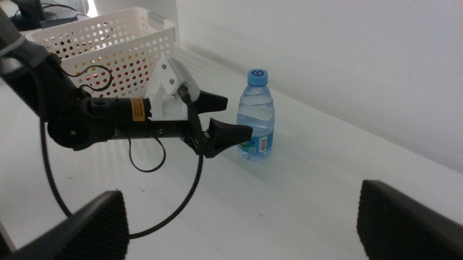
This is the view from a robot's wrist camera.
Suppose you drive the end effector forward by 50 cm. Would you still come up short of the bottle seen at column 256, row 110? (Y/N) N
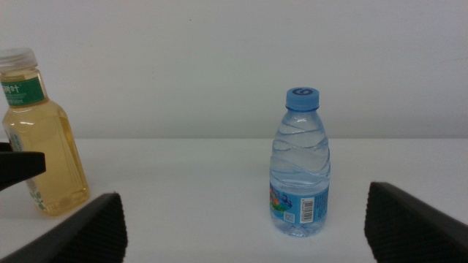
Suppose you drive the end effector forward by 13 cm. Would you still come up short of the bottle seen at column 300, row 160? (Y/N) Y
